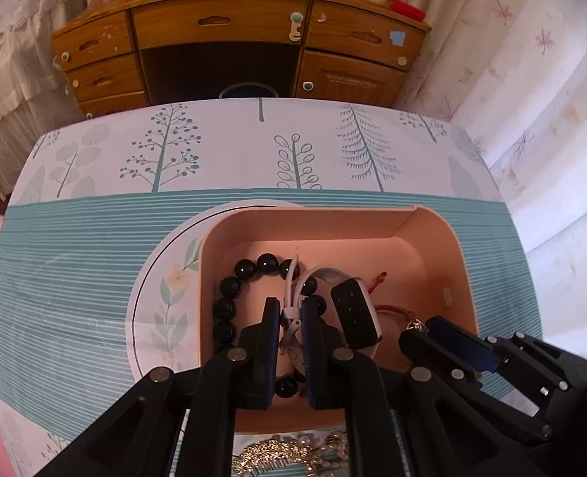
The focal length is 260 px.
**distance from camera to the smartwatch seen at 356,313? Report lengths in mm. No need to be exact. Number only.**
140

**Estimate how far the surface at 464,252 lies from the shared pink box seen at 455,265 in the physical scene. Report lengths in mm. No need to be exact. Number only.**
79

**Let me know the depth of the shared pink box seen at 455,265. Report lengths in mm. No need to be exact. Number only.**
162

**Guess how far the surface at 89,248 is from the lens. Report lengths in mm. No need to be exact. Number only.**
169

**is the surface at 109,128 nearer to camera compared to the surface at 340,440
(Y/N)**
N

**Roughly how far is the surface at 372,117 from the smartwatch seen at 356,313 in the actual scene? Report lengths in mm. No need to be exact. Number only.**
249

